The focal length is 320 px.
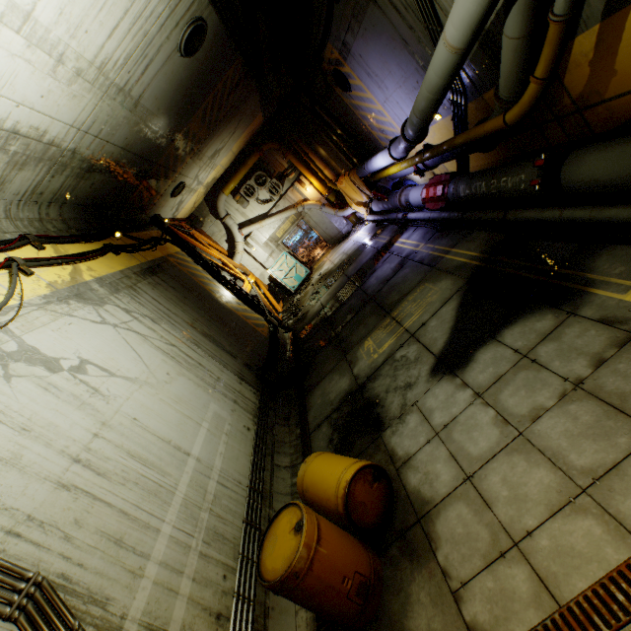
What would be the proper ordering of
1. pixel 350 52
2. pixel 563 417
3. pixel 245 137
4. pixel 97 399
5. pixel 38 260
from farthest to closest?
pixel 245 137, pixel 350 52, pixel 38 260, pixel 97 399, pixel 563 417

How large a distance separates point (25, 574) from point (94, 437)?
153 centimetres

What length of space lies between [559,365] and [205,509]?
4.81 meters

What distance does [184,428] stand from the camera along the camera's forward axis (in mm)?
5184

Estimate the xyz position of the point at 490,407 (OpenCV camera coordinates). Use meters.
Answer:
(2.15, 1.13, 3.88)

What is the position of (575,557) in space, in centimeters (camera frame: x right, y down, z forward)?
(203, 189, 246)

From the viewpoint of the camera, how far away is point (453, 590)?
2930mm

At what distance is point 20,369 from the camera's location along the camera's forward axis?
392cm

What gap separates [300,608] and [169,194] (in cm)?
1323

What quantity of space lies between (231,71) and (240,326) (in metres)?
7.67

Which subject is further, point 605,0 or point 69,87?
point 69,87

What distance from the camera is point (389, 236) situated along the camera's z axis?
11750 millimetres

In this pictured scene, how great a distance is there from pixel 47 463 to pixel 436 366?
5.17m

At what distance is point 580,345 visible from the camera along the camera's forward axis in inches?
140

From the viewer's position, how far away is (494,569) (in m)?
2.80

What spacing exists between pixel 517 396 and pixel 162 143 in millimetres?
10368

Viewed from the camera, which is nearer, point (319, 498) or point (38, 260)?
point (319, 498)

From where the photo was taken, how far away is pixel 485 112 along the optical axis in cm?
677

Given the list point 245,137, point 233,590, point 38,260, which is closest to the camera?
point 233,590

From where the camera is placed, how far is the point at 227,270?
1524cm

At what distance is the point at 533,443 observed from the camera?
3.24 meters

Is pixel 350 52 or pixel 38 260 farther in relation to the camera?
pixel 350 52

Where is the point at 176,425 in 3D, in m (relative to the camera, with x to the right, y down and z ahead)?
(-2.24, 1.78, 5.11)
